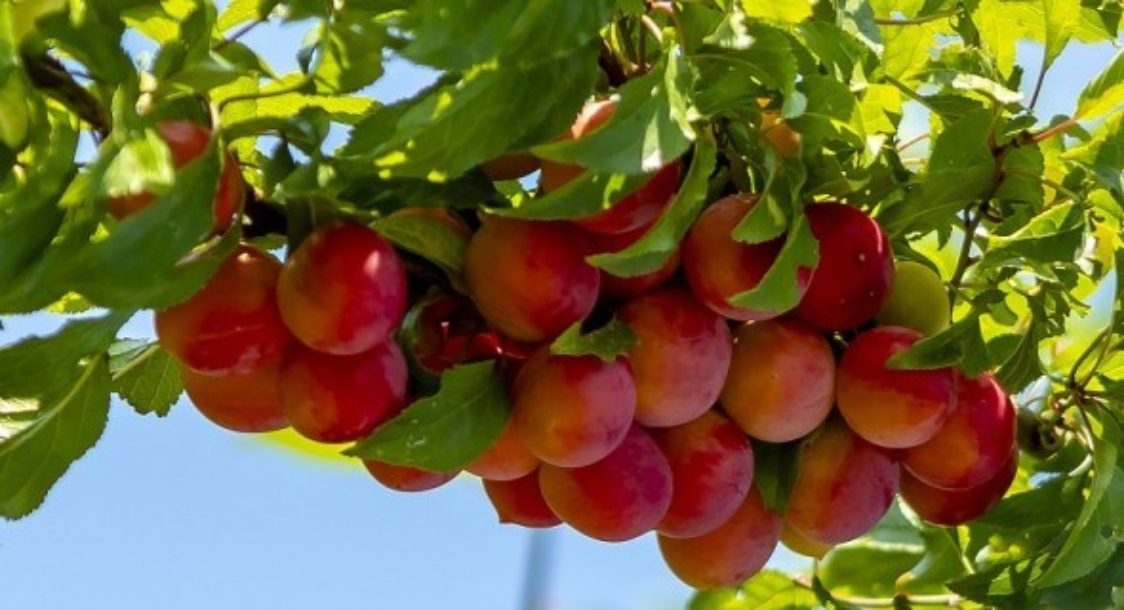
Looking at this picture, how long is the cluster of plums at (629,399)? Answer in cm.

Roughly 22 centimeters

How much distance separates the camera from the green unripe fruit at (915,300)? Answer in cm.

Roughly 70 centimeters

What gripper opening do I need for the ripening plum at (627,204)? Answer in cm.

Roughly 3 centimeters

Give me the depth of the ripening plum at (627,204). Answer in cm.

Roughly 61 centimeters

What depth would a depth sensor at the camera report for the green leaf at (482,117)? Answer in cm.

Roughly 59 centimeters

